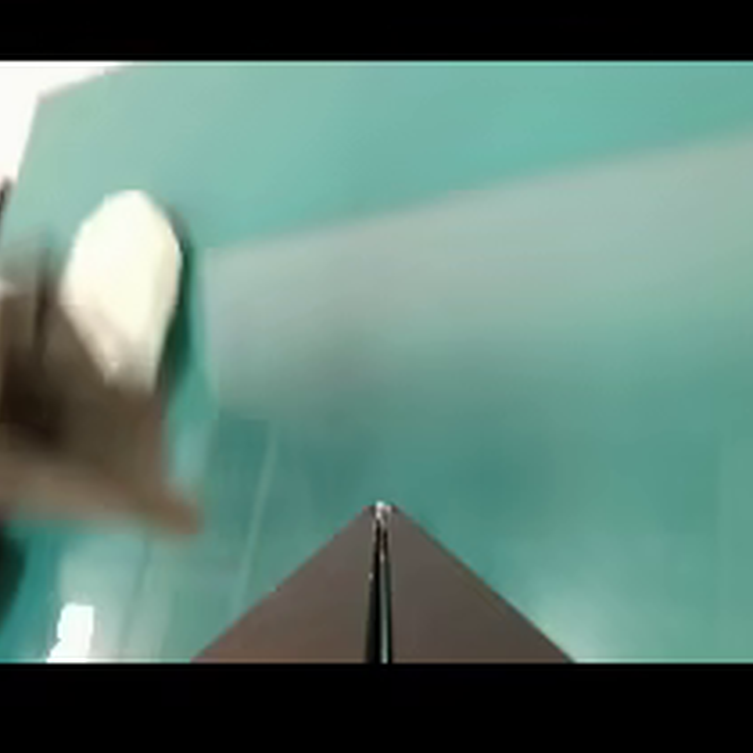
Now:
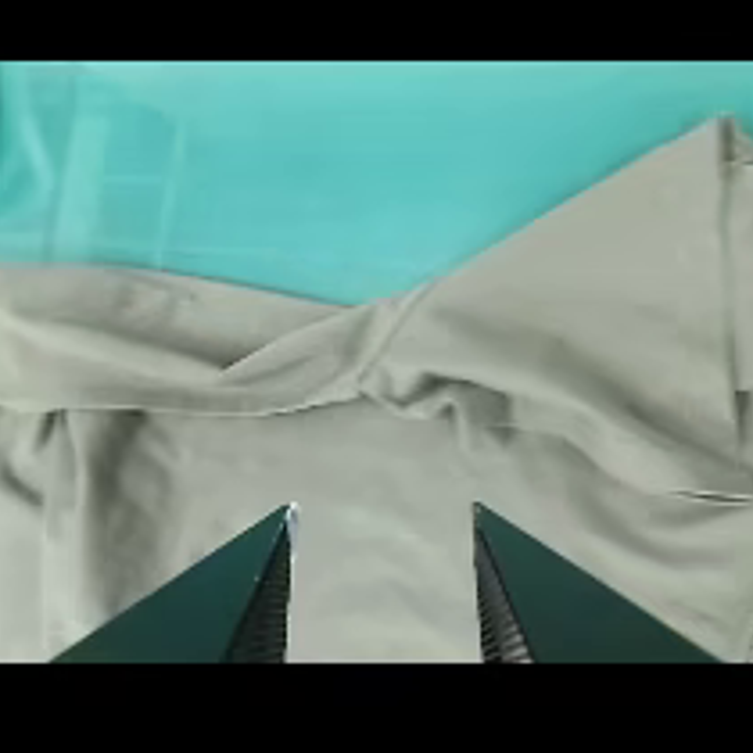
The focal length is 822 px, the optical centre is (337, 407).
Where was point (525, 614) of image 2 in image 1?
on the gripper
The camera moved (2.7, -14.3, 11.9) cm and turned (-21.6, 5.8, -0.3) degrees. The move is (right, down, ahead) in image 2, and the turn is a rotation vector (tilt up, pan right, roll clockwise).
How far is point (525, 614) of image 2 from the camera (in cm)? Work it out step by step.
Match in image 1: it moves with the camera, so can't triangulate
Depth by eye ≈ 13.5 cm
